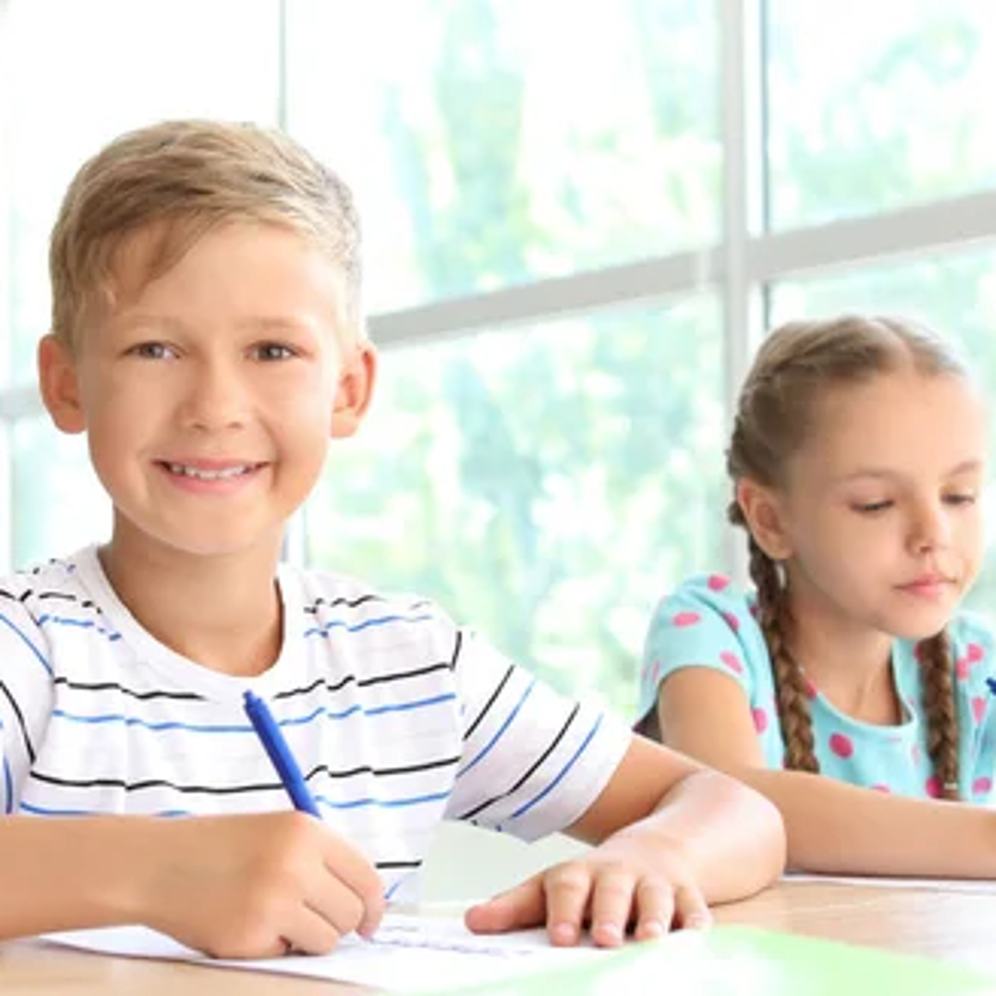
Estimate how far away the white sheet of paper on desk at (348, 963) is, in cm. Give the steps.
Opposite edges: (72, 949), (590, 953)
Physical size ≈ 22.0 cm
Apparent size = √((590 − 72)² + (953 − 949)²) = 518 px
Focal length ≈ 2340 px
Distance from the camera = focal length × physical size ÷ apparent size = 2340 × 22.0 ÷ 518 = 99.4 cm
